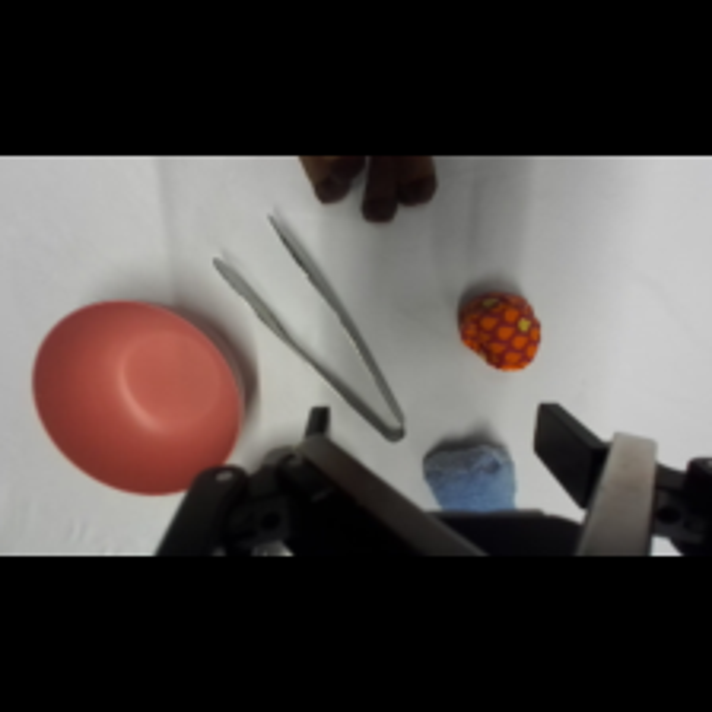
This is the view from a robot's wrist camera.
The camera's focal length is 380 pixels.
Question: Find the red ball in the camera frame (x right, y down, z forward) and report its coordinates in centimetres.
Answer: (11.0, -2.5, 29.7)

